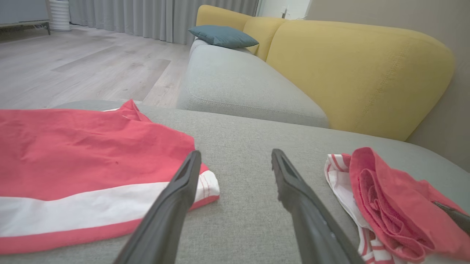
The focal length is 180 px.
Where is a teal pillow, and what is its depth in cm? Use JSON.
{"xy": [224, 37], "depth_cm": 146.9}
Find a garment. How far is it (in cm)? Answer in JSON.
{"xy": [90, 161], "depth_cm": 18.3}
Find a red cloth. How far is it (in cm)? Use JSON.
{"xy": [415, 228], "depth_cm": 15.5}
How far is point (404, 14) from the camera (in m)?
0.77
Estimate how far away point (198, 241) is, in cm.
16.1
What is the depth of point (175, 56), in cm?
236.0
